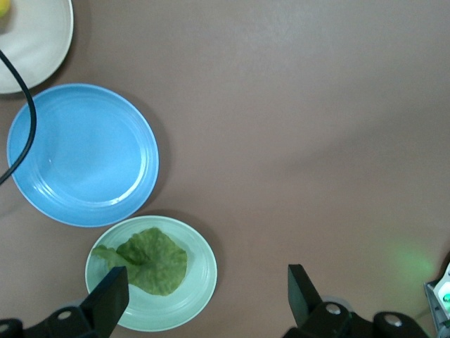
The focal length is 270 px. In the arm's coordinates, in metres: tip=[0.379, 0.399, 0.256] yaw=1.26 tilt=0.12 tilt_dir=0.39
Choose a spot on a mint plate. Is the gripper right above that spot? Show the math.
Mint plate: pixel (193, 295)
Going straight down, the gripper lands at: (205, 175)
Error right in the image ≈ -0.024 m
Error up in the image ≈ -0.199 m
Image right, in the arm's axes = (cos(yaw), sin(yaw)) = (cos(1.26), sin(1.26)) = (0.306, 0.952)
Image up, in the arm's axes = (-sin(yaw), cos(yaw)) = (-0.952, 0.306)
Move = error right × image right + error up × image up = -0.024 × (0.306, 0.952) + (-0.199) × (-0.952, 0.306) = (0.182, -0.084) m
New position = tip + move = (0.379, 0.399) + (0.182, -0.084) = (0.561, 0.315) m
Distance to move = √(0.182² + (-0.084)²) = 0.200 m
Lined up (within 0.02 m)? 0.200 ≥ 0.02, so no
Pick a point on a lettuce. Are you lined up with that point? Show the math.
Lettuce: pixel (149, 262)
Going straight down, the gripper lands at: (205, 175)
Error right in the image ≈ -0.091 m
Error up in the image ≈ -0.134 m
Image right, in the arm's axes = (cos(yaw), sin(yaw)) = (cos(1.26), sin(1.26)) = (0.306, 0.952)
Image up, in the arm's axes = (-sin(yaw), cos(yaw)) = (-0.952, 0.306)
Move = error right × image right + error up × image up = -0.091 × (0.306, 0.952) + (-0.134) × (-0.952, 0.306) = (0.100, -0.128) m
New position = tip + move = (0.379, 0.399) + (0.100, -0.128) = (0.479, 0.271) m
Distance to move = √(0.100² + (-0.128)²) = 0.162 m
Lined up (within 0.02 m)? 0.162 ≥ 0.02, so no
